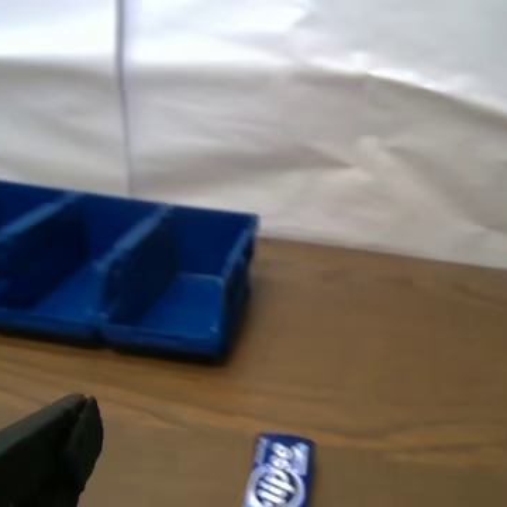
With the gripper as reference, the blue tray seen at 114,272 sits to the left.
With the gripper as reference, the blue pack seen at 280,480 sits to the left.
Along where the gripper points, the separation between its tips and the blue tray is 25.0 cm.
Aligning the fingers with the blue pack seen at 280,480, as seen in the wrist camera, takes a vertical move of 17.1 cm down.
